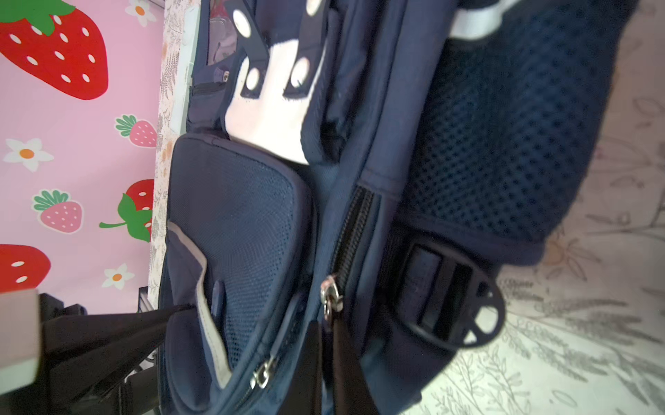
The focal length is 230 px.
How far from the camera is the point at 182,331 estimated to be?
162 mm

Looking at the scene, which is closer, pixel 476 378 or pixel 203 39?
pixel 476 378

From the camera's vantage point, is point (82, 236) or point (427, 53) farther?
point (82, 236)

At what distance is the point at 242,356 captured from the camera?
0.121 m

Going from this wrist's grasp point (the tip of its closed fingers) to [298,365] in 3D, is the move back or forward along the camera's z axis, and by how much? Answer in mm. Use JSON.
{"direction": "back", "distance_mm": 24}

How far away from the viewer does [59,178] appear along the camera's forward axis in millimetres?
517

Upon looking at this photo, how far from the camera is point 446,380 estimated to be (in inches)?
5.43

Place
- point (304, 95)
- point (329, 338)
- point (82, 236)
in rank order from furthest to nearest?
point (82, 236)
point (304, 95)
point (329, 338)

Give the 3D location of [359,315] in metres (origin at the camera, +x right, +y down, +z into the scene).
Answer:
(0.012, 0.042, 0.093)

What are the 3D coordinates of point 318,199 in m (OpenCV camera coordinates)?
(-0.005, -0.001, 0.113)

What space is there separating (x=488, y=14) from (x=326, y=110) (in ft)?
0.189

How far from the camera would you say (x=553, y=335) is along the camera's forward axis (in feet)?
0.357

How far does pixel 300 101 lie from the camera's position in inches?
4.50

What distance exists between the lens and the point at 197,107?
24.0 centimetres

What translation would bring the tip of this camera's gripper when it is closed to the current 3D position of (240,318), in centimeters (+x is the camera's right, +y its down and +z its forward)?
(-4.8, 1.1, 3.7)

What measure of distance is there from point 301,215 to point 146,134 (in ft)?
2.361

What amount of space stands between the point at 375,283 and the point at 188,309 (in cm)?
15.8

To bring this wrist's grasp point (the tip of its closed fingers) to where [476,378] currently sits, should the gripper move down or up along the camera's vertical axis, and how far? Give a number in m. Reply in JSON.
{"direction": "down", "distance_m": 0.041}

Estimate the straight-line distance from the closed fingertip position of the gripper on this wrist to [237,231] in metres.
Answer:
0.084

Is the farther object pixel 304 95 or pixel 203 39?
pixel 203 39

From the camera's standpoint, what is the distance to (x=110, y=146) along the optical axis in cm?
57.4

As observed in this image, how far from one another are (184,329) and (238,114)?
149mm

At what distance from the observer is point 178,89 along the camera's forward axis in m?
0.485

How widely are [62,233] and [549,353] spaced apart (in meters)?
0.826

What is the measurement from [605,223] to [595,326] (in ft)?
0.137

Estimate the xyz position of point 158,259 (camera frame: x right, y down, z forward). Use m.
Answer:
(-0.399, 0.126, 0.548)

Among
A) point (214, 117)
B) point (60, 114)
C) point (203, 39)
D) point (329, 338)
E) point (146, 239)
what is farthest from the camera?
point (146, 239)
